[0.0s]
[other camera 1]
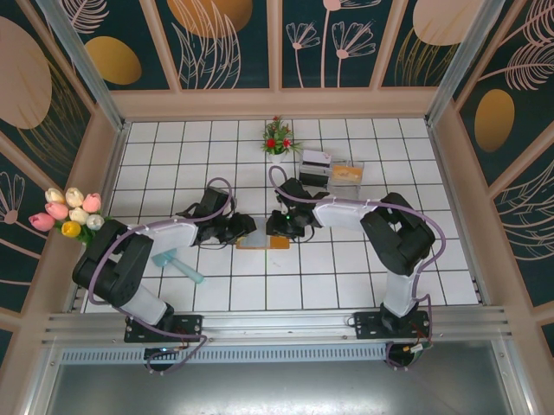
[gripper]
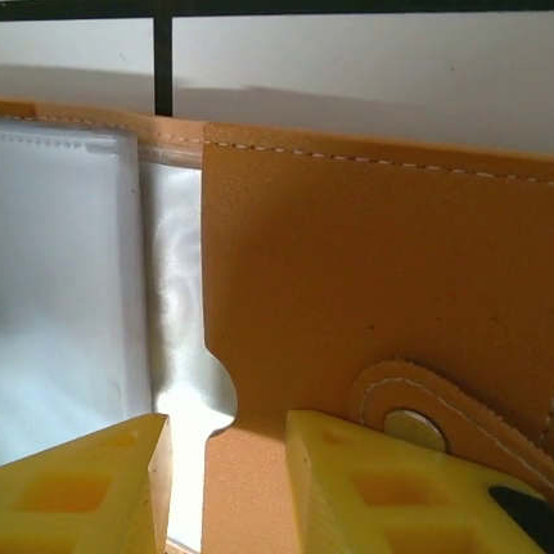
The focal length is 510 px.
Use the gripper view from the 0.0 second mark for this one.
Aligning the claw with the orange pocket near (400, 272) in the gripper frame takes 2.3 cm right and 3.9 cm up.
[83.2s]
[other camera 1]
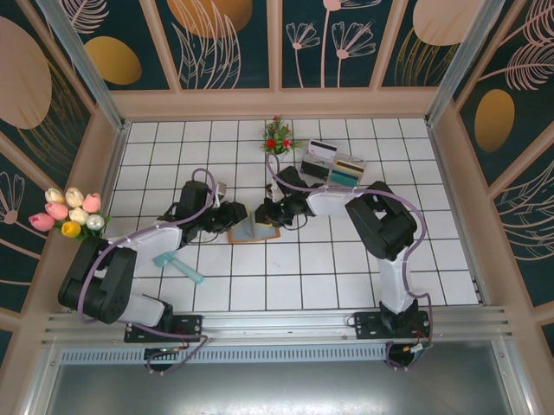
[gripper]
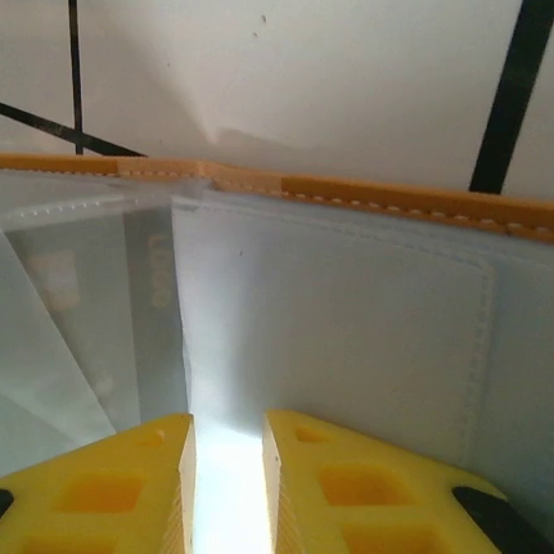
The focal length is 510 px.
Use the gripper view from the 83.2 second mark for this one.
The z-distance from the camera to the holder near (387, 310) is 7.0 cm.
